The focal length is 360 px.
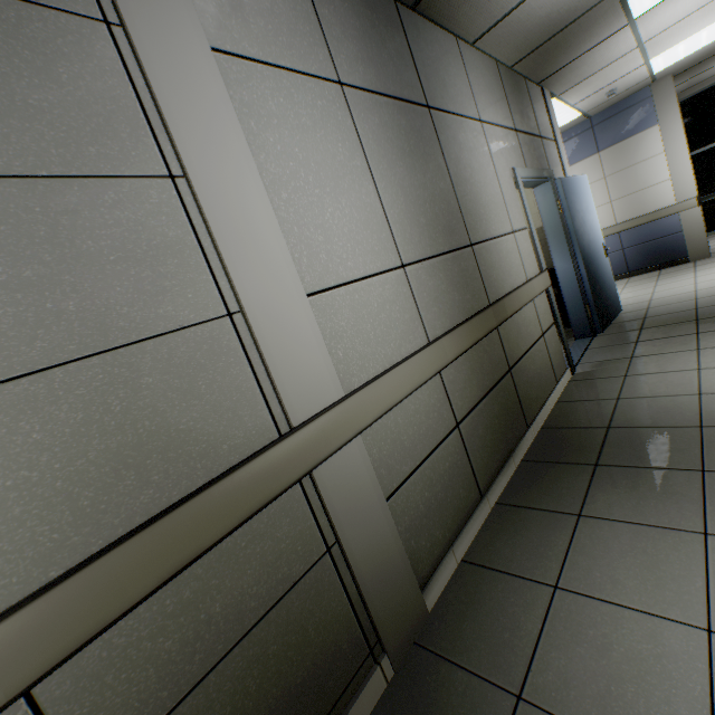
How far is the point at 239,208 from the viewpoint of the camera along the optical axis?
133cm

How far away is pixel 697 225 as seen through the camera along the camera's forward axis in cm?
661

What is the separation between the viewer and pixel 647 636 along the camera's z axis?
131cm

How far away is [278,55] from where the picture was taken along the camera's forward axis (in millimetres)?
1617

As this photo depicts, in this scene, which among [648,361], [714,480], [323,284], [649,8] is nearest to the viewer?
[323,284]

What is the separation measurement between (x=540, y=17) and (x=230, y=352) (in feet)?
13.6

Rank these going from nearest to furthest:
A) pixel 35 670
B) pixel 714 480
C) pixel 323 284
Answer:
pixel 35 670, pixel 323 284, pixel 714 480

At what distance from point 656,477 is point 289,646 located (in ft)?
6.88

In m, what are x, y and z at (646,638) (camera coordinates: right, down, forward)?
(1.05, 1.02, 1.30)

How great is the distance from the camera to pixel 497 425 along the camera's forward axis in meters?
2.53

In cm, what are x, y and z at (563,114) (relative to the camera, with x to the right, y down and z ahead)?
(359, -424, 623)

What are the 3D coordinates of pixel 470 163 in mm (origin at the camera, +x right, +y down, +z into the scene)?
(911, -1558, 2873)

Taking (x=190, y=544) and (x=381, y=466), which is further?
(x=381, y=466)

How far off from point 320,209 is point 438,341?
0.97m

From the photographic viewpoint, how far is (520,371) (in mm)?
2928

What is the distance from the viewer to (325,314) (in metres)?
1.58

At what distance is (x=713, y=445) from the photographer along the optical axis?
210 cm

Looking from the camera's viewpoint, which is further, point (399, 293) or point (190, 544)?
point (399, 293)

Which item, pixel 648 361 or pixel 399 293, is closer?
pixel 399 293

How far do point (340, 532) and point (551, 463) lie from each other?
1771 mm

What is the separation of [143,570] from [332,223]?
4.85ft

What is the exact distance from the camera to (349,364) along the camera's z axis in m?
1.63

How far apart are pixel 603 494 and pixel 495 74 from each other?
156 inches
